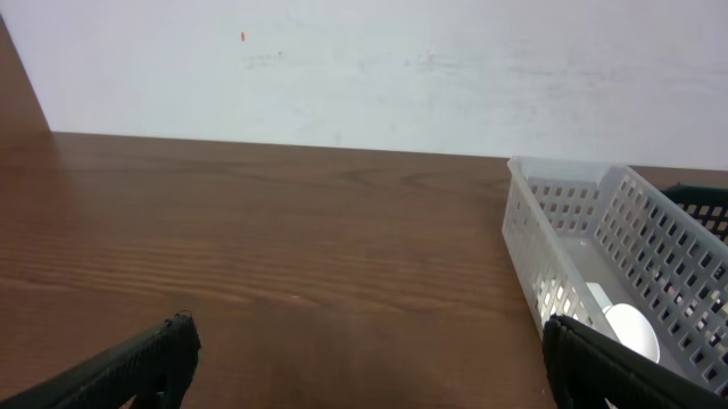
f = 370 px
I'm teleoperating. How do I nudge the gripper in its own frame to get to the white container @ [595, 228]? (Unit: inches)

Shift 10.1 inches right, 5.2 inches down and 11.3 inches forward.

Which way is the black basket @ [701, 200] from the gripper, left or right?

Right for the black basket.

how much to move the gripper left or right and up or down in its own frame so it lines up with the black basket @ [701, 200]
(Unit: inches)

The alignment correction needed for the black basket @ [701, 200] in gripper coordinates is 12.9 inches right and 3.2 inches down.

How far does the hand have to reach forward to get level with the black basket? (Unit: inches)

Estimated 10.0 inches.

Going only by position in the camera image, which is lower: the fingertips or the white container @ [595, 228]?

The fingertips are lower in the camera image.

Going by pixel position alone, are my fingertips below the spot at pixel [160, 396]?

No.

